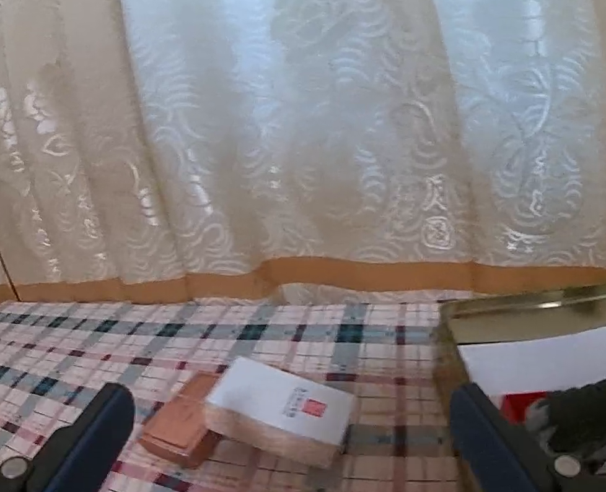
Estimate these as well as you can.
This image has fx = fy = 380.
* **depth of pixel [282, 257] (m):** 0.375
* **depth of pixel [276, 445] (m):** 0.180
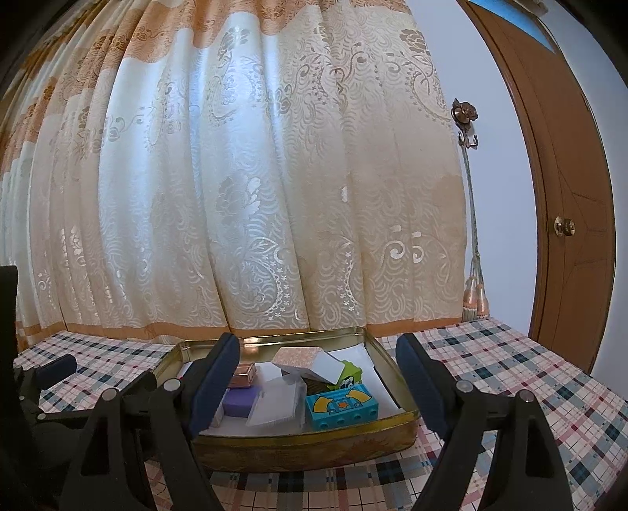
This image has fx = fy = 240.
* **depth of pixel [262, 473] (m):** 0.150
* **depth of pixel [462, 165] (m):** 0.413
